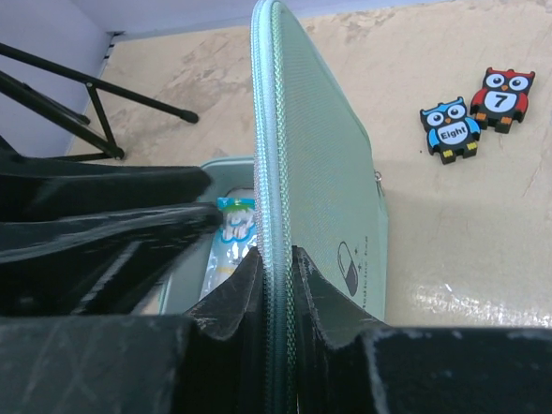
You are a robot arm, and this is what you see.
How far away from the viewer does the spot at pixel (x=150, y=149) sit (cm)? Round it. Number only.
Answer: 61
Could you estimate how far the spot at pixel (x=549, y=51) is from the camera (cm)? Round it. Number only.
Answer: 40
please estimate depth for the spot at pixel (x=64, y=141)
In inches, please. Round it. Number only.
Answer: 29
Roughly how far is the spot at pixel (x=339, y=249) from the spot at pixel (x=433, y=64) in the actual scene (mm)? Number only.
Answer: 377
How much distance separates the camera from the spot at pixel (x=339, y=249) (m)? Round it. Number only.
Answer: 0.19
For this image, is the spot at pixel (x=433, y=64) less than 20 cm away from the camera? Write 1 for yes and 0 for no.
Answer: 0
